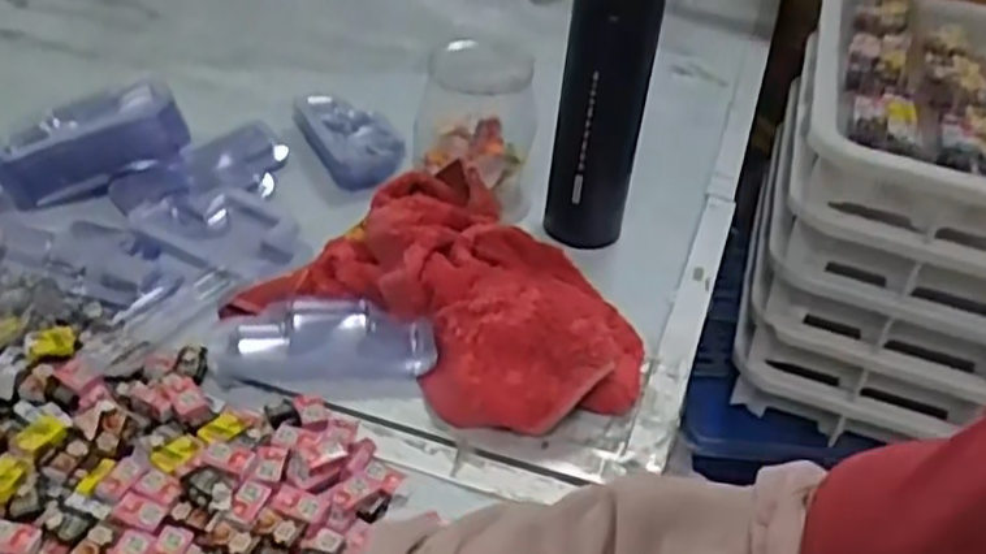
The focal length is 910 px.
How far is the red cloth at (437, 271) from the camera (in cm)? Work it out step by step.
Edge pixels: (221, 310), (639, 393)
Actual size: about 28.8 cm
Apparent size = sqrt((639 - 221)^2 + (393 - 310)^2) = 426 px
Depth = focal length * actual size / apparent size = 910 * 28.8 / 426 = 61.5 cm
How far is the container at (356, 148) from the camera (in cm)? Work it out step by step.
Edge pixels: (312, 94), (375, 186)
Actual size: about 9.7 cm
Apparent size = sqrt((375 - 312)^2 + (186 - 94)^2) = 112 px
Depth = focal length * actual size / apparent size = 910 * 9.7 / 112 = 78.8 cm
